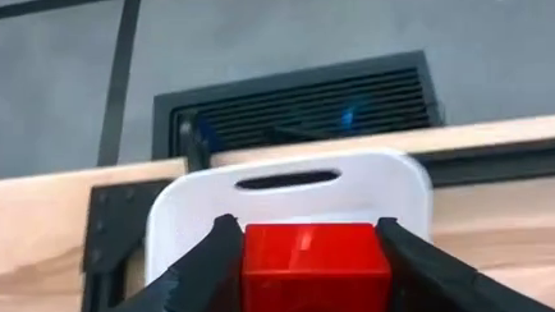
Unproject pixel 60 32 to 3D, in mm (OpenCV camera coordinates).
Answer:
(-860, -490, 1635)

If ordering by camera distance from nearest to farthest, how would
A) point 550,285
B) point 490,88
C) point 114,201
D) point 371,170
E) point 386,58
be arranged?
point 371,170 → point 550,285 → point 114,201 → point 386,58 → point 490,88

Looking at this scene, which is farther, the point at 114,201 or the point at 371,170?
the point at 114,201

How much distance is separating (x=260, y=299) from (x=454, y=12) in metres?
1.406

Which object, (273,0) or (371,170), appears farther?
(273,0)

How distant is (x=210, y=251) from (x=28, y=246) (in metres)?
0.293

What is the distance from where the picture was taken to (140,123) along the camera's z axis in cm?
137.3

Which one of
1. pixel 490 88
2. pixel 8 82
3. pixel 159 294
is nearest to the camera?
pixel 159 294

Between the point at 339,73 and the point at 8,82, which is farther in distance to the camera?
the point at 8,82

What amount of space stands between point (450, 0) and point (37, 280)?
53.87 inches

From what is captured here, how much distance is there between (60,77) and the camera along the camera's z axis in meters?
1.539

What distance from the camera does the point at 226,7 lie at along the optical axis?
149.1 cm

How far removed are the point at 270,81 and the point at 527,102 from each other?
820 mm

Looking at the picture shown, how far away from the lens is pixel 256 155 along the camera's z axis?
298mm

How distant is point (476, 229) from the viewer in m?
0.255

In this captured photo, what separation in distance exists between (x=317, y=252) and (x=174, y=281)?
0.032 metres

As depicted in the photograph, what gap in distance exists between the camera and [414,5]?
1.327 m

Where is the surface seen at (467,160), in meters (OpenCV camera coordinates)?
(0.120, 0.003, 0.261)

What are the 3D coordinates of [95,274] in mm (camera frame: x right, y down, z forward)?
(-121, 79, 271)

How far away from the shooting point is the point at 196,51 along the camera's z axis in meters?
1.438

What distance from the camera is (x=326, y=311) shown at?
8.6cm

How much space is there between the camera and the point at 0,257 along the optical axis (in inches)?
12.32

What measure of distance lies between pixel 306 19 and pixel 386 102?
83.7 centimetres
